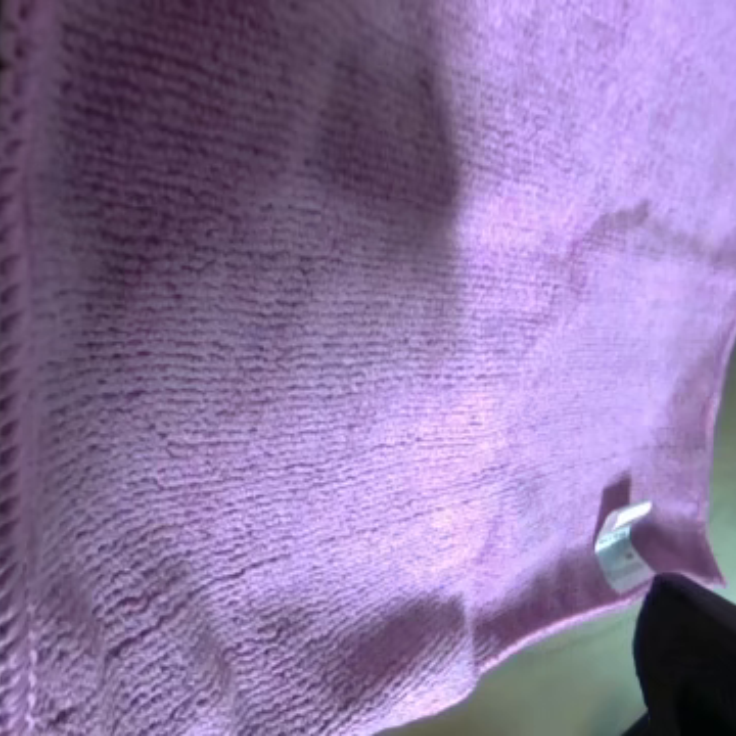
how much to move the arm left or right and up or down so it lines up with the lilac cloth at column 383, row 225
12 mm right, then 41 mm up

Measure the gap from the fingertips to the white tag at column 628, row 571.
~210 mm

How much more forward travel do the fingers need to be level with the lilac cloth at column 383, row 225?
~54 mm

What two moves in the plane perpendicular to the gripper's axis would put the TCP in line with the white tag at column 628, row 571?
120 mm right, then 115 mm down

